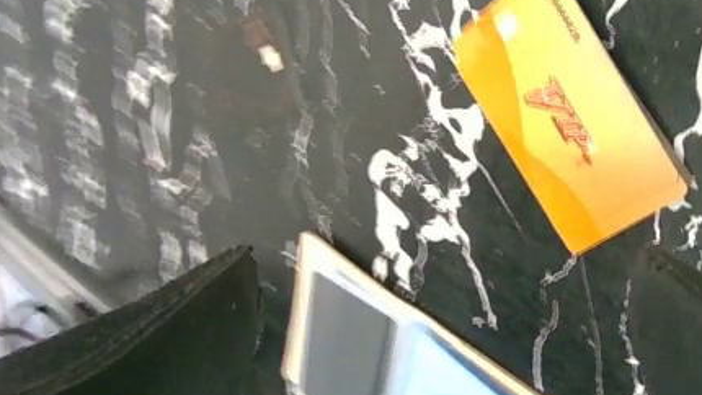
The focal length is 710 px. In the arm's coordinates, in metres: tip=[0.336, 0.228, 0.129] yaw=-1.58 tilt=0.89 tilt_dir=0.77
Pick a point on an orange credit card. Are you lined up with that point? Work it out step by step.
Orange credit card: pixel (586, 146)
Going straight down, the gripper lands at: (663, 150)
Gap right in the picture: about -0.028 m
Gap up in the picture: about -0.003 m
Picture right, in the arm's axes = (cos(yaw), sin(yaw)) = (cos(-1.58), sin(-1.58)) = (-0.009, -1.000)
Picture up, in the arm's axes = (-sin(yaw), cos(yaw)) = (1.000, -0.009)
Move = gap right * picture right + gap up * picture up = -0.028 * (-0.009, -1.000) + (-0.003) * (1.000, -0.009) = (-0.003, 0.028) m
Goal = tip + move = (0.336, 0.228) + (-0.003, 0.028) = (0.333, 0.256) m
Length of the move = sqrt((-0.003)^2 + 0.028^2) = 0.028 m
Lined up (within 0.02 m)? 0.028 >= 0.02, so no
